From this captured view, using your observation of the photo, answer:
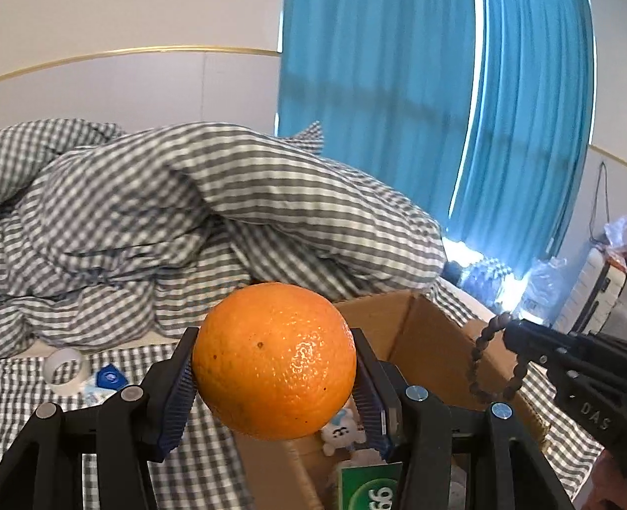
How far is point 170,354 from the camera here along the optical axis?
43.1 centimetres

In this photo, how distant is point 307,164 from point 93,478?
0.490m

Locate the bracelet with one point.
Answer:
(491,364)

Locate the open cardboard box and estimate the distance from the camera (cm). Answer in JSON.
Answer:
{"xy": [414, 314], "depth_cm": 41.6}

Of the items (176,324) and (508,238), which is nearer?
(176,324)

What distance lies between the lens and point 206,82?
1.055 metres

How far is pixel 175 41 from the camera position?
2.975 feet

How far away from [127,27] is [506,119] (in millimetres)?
2329

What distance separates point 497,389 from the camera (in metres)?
0.284

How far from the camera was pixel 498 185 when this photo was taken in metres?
1.957

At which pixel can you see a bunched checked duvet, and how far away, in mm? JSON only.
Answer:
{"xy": [135, 224], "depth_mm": 380}

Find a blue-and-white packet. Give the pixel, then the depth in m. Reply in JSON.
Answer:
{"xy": [108, 379], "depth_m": 0.349}

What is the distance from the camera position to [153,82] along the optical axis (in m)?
0.946

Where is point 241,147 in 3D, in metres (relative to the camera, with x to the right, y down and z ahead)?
(-0.088, -0.135, 0.361)

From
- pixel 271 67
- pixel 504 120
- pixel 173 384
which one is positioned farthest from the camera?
pixel 504 120

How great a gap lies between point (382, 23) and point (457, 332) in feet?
5.510

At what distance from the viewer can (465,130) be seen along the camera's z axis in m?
1.995

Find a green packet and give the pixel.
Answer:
(372, 503)

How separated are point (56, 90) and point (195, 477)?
132.8 cm

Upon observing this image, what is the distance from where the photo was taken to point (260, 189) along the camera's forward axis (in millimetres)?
371

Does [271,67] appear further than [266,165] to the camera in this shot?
Yes

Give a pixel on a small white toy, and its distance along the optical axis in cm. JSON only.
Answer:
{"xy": [339, 433], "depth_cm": 32.3}

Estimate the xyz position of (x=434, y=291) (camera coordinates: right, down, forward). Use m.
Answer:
(0.267, 0.078, 0.637)
